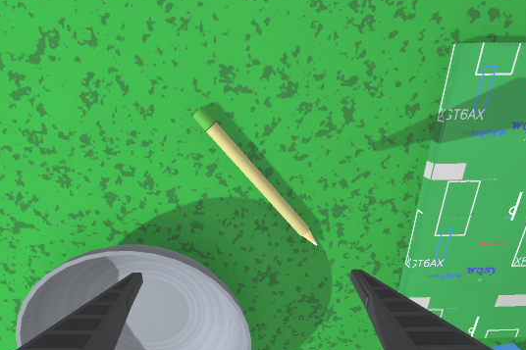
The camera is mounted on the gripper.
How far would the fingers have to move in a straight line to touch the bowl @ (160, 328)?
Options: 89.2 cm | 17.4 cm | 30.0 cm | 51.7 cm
17.4 cm
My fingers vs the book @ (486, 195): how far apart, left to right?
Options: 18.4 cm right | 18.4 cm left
18.4 cm right
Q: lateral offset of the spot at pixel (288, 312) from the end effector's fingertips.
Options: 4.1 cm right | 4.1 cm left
4.1 cm right
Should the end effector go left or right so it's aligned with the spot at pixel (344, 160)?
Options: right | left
right
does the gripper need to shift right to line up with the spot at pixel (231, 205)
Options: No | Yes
No
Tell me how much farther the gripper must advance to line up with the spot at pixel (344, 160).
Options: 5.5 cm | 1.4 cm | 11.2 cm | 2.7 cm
11.2 cm
